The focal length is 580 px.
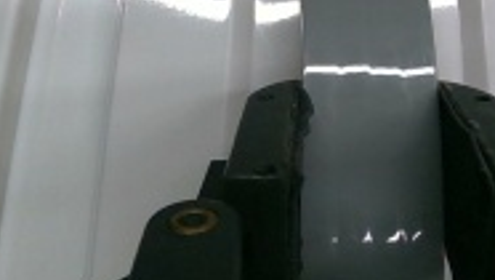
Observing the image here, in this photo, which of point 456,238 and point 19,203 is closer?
point 456,238

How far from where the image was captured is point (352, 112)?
10.0cm

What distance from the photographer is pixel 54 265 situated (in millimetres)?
109

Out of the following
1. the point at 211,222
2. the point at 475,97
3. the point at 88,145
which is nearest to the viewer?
the point at 211,222

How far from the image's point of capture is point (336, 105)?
0.330 ft

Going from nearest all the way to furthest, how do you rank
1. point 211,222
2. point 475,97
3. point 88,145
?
point 211,222 < point 475,97 < point 88,145

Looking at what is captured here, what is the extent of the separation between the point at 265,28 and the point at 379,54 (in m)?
0.04

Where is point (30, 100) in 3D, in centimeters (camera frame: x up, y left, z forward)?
(0.8, 4.0, 11.5)

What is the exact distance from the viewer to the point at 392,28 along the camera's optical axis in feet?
0.35

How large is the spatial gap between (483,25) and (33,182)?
0.10 metres

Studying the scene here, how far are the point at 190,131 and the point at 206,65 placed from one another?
16 mm

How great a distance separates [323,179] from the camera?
98 mm

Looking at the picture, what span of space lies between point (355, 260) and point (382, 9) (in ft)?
0.16

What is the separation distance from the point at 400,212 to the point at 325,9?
1.65 inches

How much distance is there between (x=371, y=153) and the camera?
9.8 cm

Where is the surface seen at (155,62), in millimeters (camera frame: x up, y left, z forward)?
(17, 19, 126)

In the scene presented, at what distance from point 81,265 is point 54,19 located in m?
0.05

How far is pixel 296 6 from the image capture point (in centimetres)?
13.1

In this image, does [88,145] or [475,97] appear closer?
[475,97]

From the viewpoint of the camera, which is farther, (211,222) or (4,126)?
(4,126)

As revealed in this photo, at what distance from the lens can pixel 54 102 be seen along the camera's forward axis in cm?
11.7

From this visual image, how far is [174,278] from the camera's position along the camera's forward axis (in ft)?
0.20

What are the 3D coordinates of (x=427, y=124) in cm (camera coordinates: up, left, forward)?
(0.3, -3.1, 9.8)
